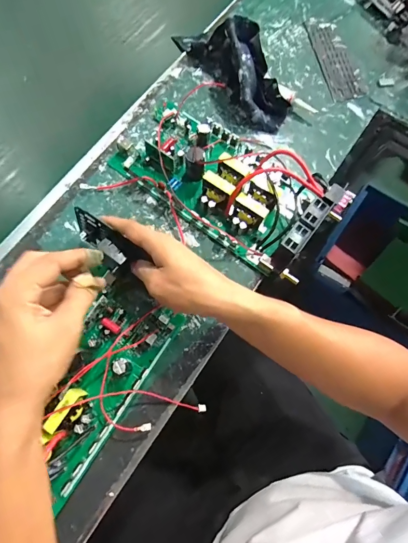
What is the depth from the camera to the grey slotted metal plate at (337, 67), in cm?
49.5
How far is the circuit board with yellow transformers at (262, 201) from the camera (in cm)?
40.7
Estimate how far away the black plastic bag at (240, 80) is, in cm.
45.1
